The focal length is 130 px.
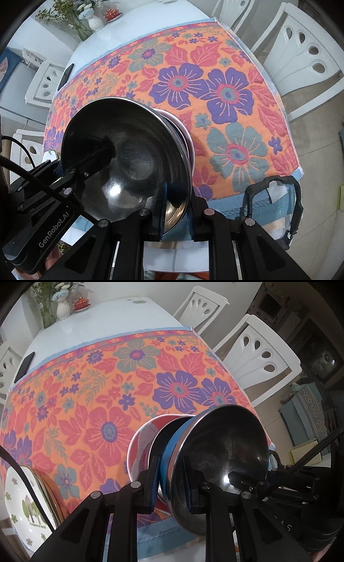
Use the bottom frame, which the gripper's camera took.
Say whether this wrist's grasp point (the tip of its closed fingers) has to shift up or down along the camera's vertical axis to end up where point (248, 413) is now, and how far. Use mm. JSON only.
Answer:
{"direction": "up", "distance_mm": 47}

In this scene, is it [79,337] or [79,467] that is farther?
[79,337]

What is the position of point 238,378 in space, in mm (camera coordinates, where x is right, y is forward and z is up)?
(319, 531, 224)

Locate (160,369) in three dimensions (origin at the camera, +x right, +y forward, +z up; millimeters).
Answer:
(-23, 287, 130)

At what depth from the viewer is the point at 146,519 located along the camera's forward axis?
0.171 meters

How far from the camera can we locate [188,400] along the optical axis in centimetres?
26.6

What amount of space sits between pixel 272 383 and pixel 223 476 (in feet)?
1.740

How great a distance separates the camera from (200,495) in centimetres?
7.4

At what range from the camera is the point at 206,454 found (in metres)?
0.149

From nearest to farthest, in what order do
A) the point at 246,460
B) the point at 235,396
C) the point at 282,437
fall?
the point at 246,460 → the point at 235,396 → the point at 282,437

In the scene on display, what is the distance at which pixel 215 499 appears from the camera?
2.52 inches

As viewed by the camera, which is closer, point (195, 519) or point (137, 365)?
point (195, 519)

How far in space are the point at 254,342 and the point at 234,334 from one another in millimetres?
115

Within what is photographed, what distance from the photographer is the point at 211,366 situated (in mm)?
318

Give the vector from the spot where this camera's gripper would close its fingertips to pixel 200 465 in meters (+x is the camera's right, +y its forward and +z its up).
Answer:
(0.036, 0.017, -0.011)

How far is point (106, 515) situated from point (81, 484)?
6.31 inches

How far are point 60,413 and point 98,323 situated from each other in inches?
17.12

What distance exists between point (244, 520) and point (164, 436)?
11.4 centimetres

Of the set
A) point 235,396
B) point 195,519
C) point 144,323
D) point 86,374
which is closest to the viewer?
point 195,519

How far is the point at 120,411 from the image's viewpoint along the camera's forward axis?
9.18 inches

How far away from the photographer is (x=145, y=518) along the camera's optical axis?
0.171m

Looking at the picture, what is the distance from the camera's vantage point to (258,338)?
0.389 metres

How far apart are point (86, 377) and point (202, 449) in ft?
0.952

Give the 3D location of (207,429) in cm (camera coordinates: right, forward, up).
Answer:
(3.8, 13.3, -0.4)

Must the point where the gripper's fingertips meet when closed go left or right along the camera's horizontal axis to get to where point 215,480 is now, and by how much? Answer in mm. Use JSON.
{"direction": "right", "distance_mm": 56}

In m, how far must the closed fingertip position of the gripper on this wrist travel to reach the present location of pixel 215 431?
0.057

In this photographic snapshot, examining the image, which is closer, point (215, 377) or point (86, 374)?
point (86, 374)
